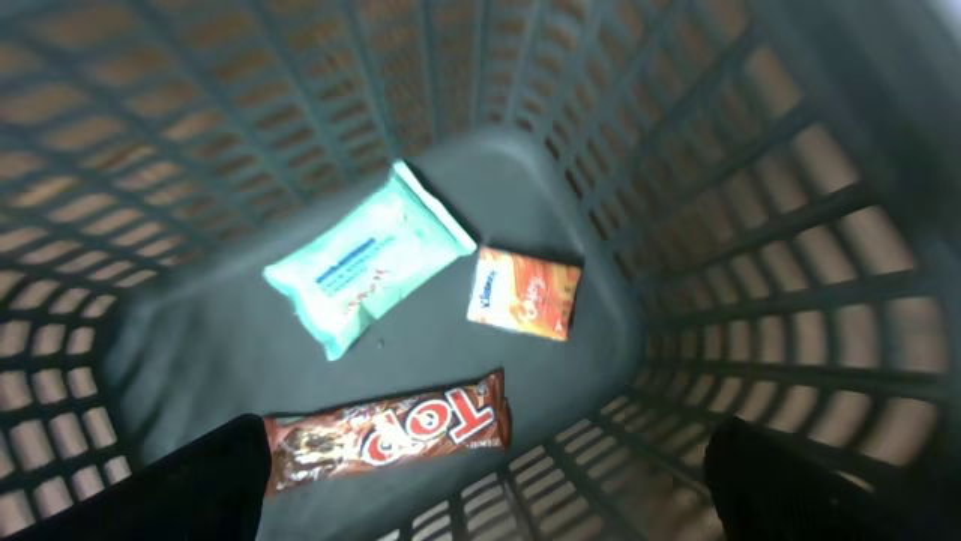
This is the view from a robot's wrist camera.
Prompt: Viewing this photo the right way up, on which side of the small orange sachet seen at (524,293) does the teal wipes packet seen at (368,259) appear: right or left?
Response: left

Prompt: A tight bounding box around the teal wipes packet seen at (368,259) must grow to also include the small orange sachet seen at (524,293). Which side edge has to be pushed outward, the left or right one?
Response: right

